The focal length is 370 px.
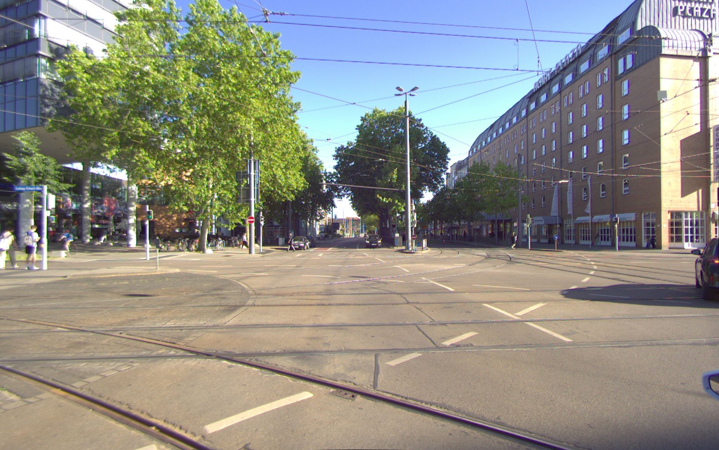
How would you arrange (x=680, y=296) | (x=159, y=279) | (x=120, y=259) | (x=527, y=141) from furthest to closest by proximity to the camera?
(x=527, y=141) > (x=120, y=259) > (x=159, y=279) > (x=680, y=296)

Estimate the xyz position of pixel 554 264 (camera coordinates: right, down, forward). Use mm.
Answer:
(6976, 1301, 13420)

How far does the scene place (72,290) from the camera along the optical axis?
796 cm

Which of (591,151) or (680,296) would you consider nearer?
(680,296)

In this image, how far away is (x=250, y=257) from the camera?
15835 mm

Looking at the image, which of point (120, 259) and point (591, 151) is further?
point (591, 151)

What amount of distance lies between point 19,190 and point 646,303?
4250cm

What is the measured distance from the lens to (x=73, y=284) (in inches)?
345

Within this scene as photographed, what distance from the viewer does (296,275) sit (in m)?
10.4

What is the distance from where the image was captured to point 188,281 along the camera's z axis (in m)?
9.42

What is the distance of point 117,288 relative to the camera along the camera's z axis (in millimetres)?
8144

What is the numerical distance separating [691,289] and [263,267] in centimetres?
1137

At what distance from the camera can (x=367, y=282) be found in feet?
30.4

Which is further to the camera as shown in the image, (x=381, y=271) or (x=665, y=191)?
(x=665, y=191)

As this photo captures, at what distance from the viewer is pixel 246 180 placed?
3113 centimetres

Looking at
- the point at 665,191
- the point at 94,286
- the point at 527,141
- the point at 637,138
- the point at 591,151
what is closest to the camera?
the point at 94,286

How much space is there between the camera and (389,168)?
4396 cm

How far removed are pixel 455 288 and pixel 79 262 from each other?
43.2 ft

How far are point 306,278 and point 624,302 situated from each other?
7.09 meters

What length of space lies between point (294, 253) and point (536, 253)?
39.7 ft

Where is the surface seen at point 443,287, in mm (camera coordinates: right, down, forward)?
(1915, 1362, 8732)

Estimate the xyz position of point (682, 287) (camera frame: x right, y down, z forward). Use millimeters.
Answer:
(7770, 1388, 8930)

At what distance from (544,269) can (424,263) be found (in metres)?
3.98
